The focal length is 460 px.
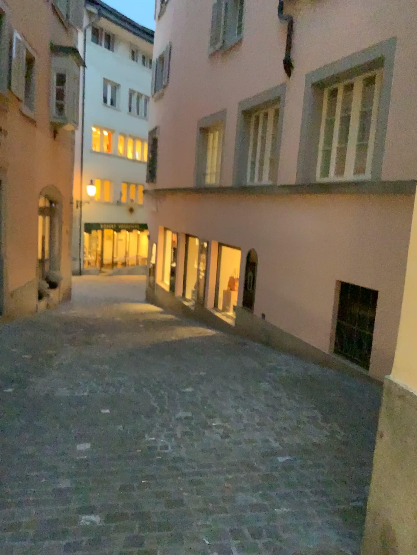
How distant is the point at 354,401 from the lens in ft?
14.2

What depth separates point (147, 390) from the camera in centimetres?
456

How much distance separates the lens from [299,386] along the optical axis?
15.7 ft

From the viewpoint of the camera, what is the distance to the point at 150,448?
3191 mm

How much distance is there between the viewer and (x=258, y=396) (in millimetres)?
4395

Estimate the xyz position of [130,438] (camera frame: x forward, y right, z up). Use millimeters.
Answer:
(3371, -562, -1213)

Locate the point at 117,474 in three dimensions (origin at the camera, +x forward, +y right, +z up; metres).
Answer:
(2.81, -0.55, -1.23)

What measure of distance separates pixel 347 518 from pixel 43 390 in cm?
311

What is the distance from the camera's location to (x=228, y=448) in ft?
10.5

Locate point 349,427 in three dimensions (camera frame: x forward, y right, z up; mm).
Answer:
(3682, 1127, -1238)

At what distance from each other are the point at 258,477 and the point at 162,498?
609 millimetres

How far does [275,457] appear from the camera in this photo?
308cm

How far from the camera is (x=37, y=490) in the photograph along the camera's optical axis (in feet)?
8.56

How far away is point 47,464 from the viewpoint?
2930mm
